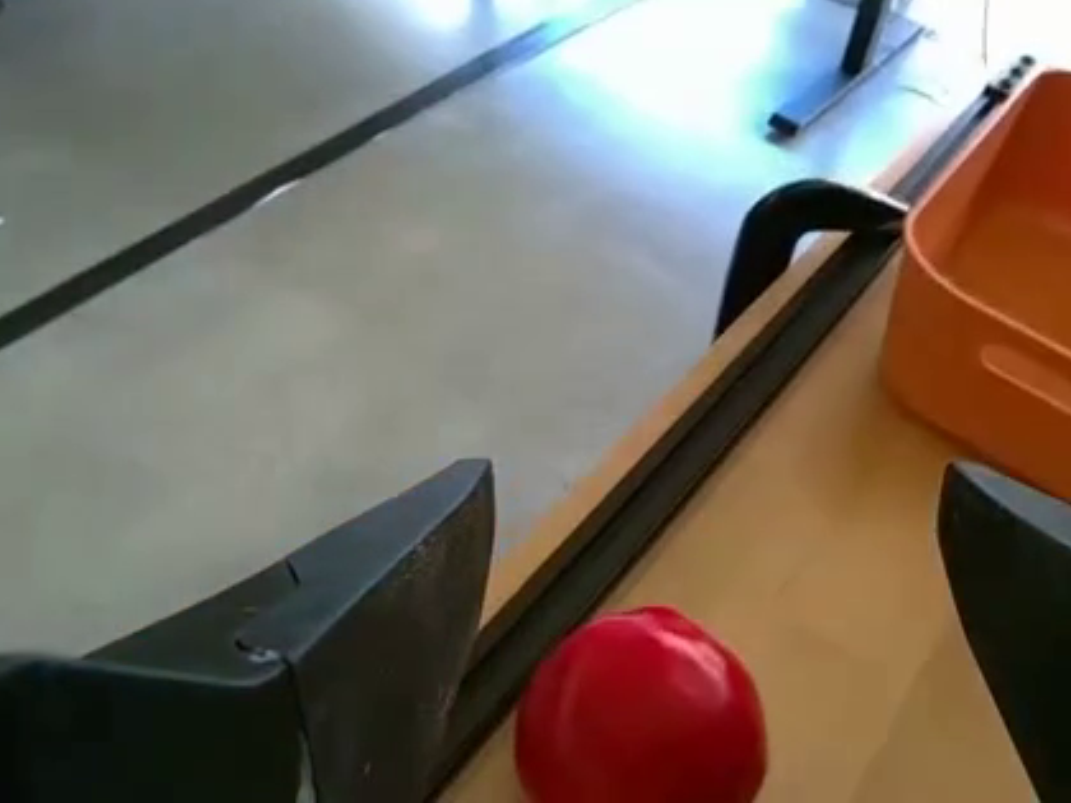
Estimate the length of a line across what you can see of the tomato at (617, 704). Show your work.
Real span ≈ 6.4 cm
Edges: (521, 704), (758, 704)
Span in the image = 758 − 521 = 237 px
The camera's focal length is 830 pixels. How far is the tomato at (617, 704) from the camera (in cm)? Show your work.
Distance from the camera = focal length × real span ÷ span in the image = 830 × 6.4 ÷ 237 = 22.4 cm
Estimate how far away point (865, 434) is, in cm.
34.2
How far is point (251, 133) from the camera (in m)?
1.796
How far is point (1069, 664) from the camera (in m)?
0.078
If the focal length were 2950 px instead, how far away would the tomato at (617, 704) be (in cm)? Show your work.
Distance from the camera = focal length × real span ÷ span in the image = 2950 × 6.4 ÷ 237 = 79.7 cm
